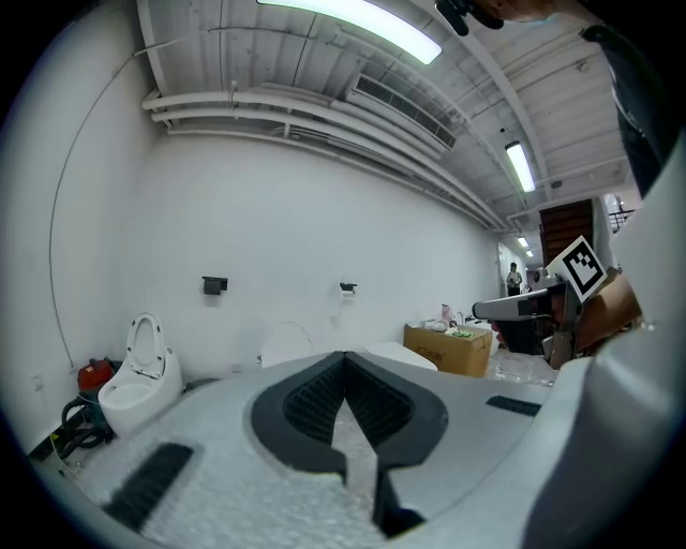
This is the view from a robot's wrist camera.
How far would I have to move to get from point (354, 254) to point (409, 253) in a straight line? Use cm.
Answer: 81.5 centimeters
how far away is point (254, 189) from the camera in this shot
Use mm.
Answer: 1307 millimeters
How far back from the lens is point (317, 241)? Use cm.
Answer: 152.4 centimeters
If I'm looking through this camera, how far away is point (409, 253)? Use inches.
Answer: 78.4 inches
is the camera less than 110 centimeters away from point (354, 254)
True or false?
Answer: False
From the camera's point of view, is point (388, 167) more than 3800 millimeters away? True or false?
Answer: False
